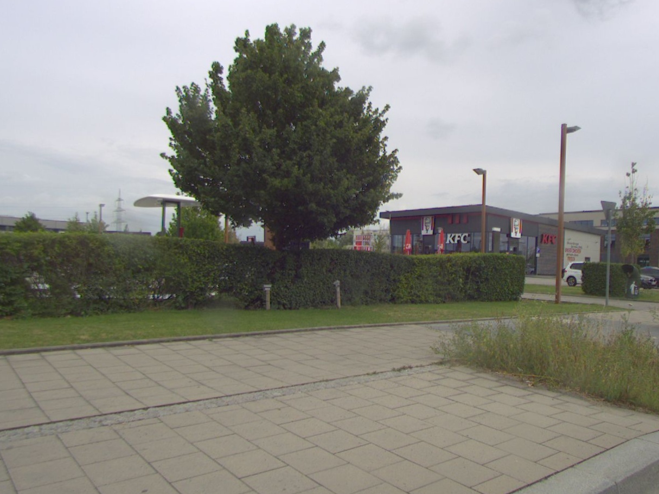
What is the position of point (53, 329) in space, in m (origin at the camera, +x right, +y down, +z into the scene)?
(-3.83, 1.12, 7.65)

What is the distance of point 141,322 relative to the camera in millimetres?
8687

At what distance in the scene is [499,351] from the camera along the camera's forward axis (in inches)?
260

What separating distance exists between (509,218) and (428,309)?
44.8m

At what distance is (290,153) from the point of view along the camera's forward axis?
1118 centimetres

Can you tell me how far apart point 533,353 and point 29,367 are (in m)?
5.57

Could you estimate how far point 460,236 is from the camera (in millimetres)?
54977

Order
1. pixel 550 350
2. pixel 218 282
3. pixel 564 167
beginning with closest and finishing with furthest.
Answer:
pixel 550 350 → pixel 218 282 → pixel 564 167

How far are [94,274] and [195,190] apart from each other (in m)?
3.15

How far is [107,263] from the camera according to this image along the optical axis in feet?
34.3

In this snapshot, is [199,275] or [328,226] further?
[328,226]

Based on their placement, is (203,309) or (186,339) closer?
(186,339)

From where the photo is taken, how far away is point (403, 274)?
1496 cm

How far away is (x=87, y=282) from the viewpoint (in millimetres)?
10357

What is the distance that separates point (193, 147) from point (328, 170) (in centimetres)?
403

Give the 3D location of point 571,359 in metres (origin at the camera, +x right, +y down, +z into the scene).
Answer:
(3.24, 1.44, 7.01)

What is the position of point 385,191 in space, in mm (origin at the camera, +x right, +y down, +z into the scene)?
(1194, -1124, 11380)

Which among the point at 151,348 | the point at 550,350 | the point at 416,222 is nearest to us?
the point at 550,350

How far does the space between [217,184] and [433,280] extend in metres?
7.20

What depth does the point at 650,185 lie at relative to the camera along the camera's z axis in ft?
77.1

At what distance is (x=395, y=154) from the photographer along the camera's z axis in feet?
40.6

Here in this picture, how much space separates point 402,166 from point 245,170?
362 cm

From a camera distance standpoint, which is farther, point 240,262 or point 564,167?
point 564,167
